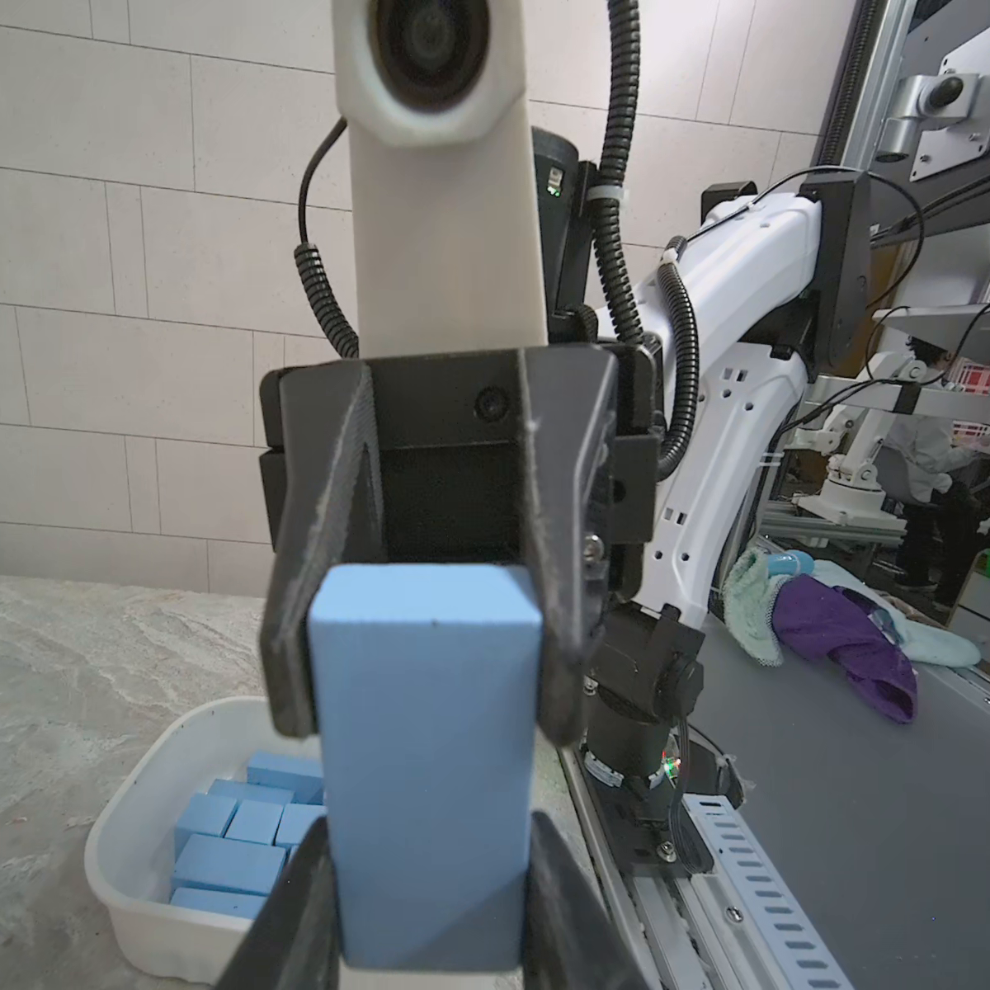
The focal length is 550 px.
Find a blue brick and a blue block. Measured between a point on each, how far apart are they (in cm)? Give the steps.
Blue brick: at (279, 771), depth: about 38.8 cm
Blue block: at (421, 634), depth: about 6.8 cm
Gap in the image plane: about 18.7 cm
Depth gap = 38.8 - 6.8 = 32.0 cm
Straight-line distance = sqrt(gap in the image plane^2 + depth gap^2) = sqrt(18.7^2 + 32.0^2) = 37.1 cm
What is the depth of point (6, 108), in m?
0.554
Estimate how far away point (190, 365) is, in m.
0.631
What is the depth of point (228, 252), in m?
0.598
